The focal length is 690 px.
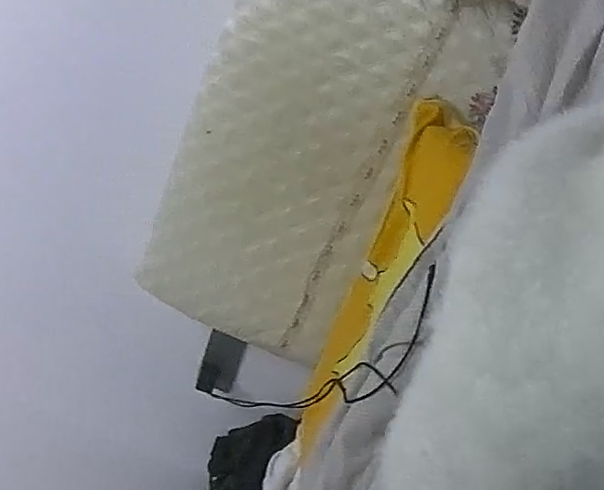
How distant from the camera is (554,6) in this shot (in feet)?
2.58

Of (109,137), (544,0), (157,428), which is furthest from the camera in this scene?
(157,428)

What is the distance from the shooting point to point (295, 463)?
1.34 metres

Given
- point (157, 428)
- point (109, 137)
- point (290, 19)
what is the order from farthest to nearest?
point (157, 428)
point (109, 137)
point (290, 19)

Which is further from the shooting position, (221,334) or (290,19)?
(221,334)

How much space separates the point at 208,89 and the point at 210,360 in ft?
2.10

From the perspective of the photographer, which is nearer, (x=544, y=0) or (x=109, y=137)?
(x=544, y=0)

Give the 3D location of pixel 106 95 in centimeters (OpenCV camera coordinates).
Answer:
(-43.8, -33.1, 146.5)

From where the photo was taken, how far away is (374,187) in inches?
51.78

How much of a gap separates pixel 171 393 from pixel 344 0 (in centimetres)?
101.1

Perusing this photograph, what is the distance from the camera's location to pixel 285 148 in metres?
1.34

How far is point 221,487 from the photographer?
1.56 meters

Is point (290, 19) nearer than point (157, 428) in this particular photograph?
Yes

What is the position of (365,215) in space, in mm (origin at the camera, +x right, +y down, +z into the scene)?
(122, -57, 1335)

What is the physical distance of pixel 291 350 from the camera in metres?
1.47

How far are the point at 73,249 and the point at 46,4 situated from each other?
569 millimetres

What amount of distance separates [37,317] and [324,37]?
3.263ft

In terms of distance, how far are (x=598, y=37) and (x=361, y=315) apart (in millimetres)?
652

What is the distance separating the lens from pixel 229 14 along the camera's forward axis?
4.241 ft

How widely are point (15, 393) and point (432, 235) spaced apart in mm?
1334

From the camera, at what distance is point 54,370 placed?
1731mm

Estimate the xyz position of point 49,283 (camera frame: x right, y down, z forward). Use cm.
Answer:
(-63.2, 7.5, 164.6)

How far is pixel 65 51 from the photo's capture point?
1.45 meters
